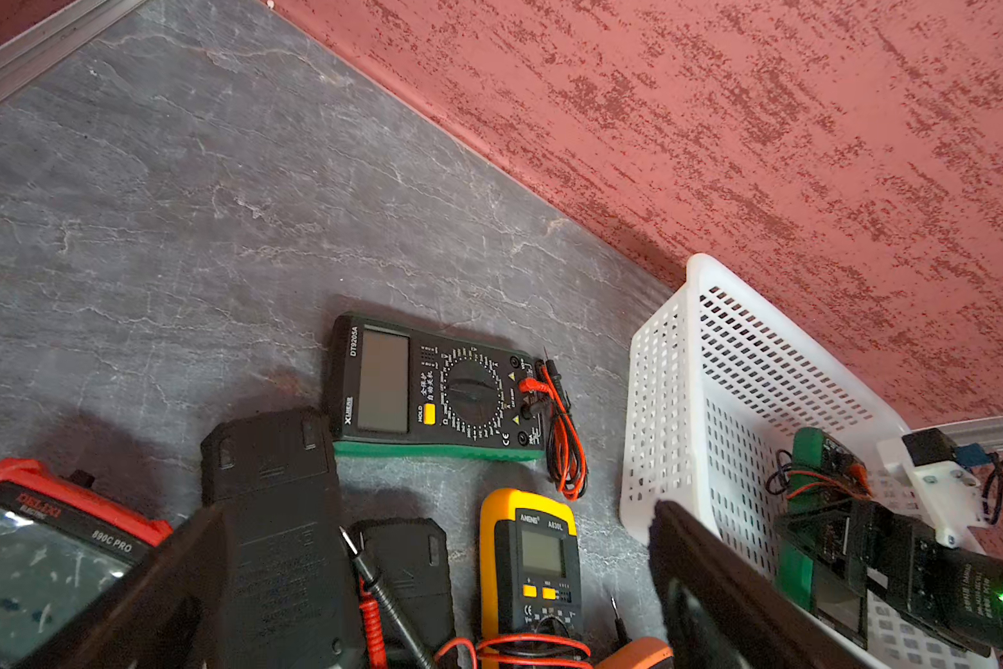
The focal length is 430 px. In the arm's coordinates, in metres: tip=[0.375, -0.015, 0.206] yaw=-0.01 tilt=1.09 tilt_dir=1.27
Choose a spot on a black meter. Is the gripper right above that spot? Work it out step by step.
Black meter: pixel (279, 499)
Going straight down, the gripper lands at: (288, 545)
Error right in the image ≈ -0.007 m
Error up in the image ≈ 0.019 m
Image right, in the arm's axes = (cos(yaw), sin(yaw)) = (cos(-0.01), sin(-0.01)) = (1.000, -0.010)
Image up, in the arm's axes = (-sin(yaw), cos(yaw)) = (0.010, 1.000)
Move = error right × image right + error up × image up = -0.007 × (1.000, -0.010) + 0.019 × (0.010, 1.000) = (-0.007, 0.019) m
Target = tip + move = (0.375, -0.015) + (-0.007, 0.019) = (0.368, 0.004) m
Length of the move = √((-0.007)² + 0.019²) = 0.02025 m
Lined up (within 0.02 m)? 0.02025 ≥ 0.02, so no
